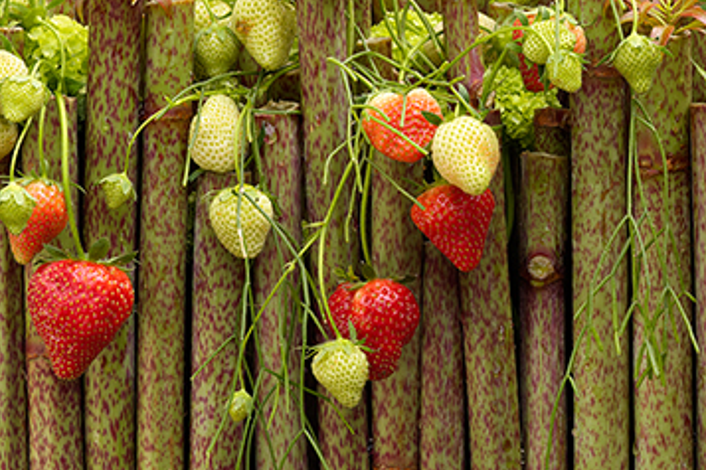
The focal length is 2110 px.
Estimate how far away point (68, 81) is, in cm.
63.5
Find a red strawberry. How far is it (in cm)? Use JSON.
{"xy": [78, 311], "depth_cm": 60.5}
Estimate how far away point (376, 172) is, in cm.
62.2
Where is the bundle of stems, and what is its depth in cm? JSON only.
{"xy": [119, 354], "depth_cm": 63.6}
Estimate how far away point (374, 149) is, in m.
0.62
